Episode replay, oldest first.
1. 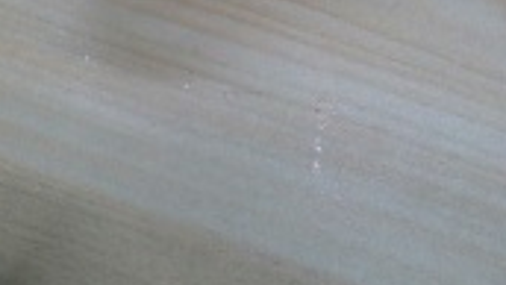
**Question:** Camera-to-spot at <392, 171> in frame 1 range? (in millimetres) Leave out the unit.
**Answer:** 107

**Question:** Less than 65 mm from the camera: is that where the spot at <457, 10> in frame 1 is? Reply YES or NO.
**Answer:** NO.

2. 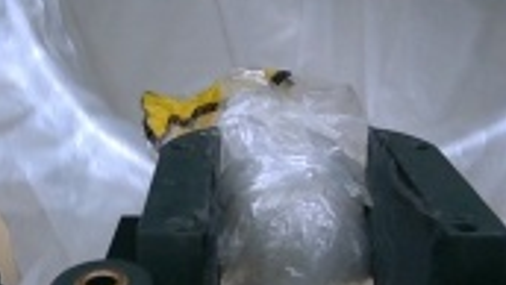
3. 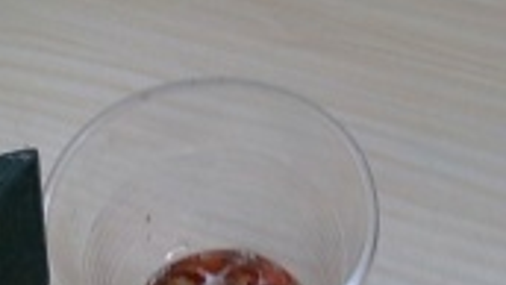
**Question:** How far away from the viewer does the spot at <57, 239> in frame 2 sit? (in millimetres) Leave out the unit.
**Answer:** 198

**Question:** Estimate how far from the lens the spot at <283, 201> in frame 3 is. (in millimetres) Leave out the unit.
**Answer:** 169

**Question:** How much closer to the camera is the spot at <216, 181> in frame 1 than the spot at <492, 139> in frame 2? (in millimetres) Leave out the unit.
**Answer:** 76

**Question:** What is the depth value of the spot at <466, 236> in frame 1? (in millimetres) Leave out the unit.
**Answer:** 102

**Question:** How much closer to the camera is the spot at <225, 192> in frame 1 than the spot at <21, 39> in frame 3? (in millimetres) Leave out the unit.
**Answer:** 208

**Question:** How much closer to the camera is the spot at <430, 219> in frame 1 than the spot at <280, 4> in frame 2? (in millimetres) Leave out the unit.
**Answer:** 239

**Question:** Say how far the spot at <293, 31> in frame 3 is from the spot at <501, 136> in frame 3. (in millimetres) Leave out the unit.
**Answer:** 109

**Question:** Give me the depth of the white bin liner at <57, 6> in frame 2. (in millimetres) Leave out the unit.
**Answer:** 215

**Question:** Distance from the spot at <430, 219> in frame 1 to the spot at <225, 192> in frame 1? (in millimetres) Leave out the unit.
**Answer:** 33

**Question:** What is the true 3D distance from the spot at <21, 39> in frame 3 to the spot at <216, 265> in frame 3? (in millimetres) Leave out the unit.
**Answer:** 185

